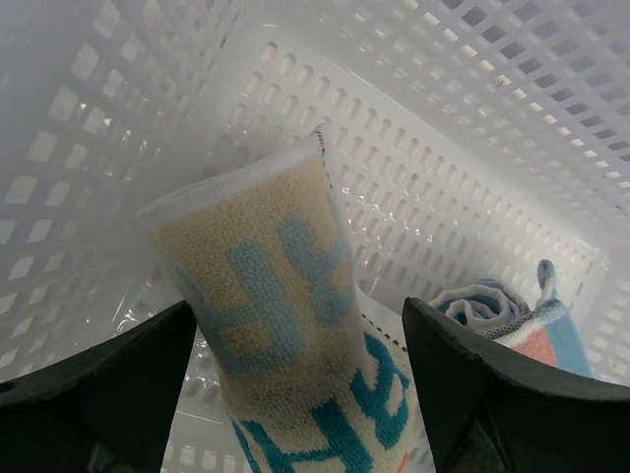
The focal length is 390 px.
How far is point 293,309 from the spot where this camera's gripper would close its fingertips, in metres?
0.034

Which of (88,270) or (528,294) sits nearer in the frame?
(88,270)

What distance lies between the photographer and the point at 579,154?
0.189 metres

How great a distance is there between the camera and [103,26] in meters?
0.086

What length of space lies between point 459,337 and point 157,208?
8.9 cm

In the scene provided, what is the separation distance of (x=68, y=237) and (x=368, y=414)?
0.115 meters

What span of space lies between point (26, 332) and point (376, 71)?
0.567ft

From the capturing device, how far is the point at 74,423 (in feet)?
0.234

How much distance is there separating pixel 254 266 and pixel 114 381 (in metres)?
0.043

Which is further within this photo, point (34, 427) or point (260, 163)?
point (260, 163)

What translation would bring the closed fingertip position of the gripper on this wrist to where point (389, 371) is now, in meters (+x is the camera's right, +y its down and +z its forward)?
(0.035, 0.028, 0.005)

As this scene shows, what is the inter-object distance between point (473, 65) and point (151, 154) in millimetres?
136

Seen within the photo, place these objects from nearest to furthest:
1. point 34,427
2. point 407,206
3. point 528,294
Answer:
point 34,427 < point 407,206 < point 528,294

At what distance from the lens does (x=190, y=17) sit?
0.397 ft

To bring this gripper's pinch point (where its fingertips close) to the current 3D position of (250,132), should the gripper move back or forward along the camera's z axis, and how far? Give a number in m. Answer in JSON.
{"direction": "forward", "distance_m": 0.025}

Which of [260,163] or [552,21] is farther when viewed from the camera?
[552,21]

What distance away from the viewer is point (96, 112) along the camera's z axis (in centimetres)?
9.9

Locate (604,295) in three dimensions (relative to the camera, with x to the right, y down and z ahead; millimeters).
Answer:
(190, 37, 254)

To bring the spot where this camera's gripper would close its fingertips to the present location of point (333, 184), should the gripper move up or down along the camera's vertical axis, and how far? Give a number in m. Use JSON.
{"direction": "up", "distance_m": 0.051}

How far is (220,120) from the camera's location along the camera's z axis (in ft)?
0.549

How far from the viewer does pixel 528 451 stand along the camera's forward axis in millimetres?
63

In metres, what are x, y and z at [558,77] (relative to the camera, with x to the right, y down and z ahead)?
(0.093, -0.064, 0.149)

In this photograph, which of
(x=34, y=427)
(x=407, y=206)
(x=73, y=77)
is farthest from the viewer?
(x=407, y=206)

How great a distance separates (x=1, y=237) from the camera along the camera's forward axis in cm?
8.7

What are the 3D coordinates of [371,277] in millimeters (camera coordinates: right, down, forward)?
(27, 20, 204)

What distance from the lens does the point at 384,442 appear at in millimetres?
141

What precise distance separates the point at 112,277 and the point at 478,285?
179 millimetres
